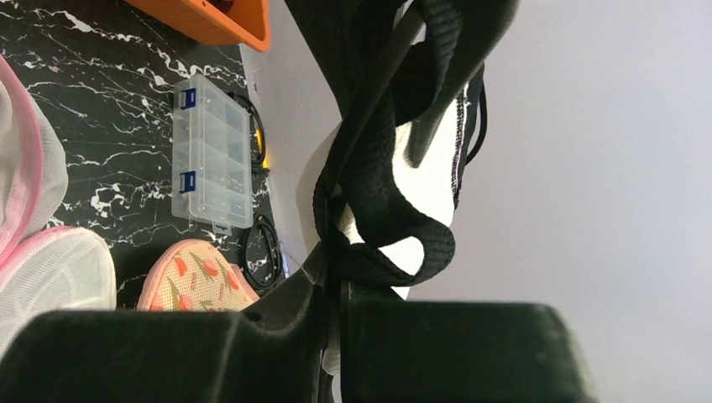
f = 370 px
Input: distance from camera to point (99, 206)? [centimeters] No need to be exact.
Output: ~37 cm
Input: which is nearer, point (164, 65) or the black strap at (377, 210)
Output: the black strap at (377, 210)
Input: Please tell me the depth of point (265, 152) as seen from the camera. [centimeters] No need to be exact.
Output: ~76 cm
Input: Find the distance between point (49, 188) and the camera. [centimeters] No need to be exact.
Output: ~25 cm
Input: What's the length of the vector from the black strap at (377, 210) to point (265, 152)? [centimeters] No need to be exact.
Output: ~70 cm
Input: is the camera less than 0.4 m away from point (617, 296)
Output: nope
